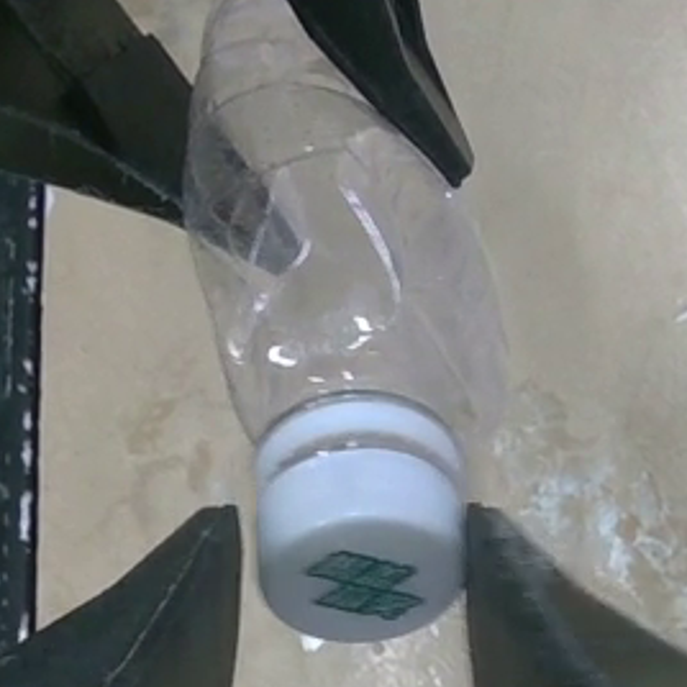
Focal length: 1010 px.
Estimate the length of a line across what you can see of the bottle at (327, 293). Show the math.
True size ≈ 5.1 cm
Edges: (214, 317), (485, 262)
Size in the image = √((485 − 214)² + (317 − 262)²) = 277 px
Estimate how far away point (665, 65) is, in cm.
34.0
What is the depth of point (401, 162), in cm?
17.4
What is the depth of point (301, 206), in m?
0.164
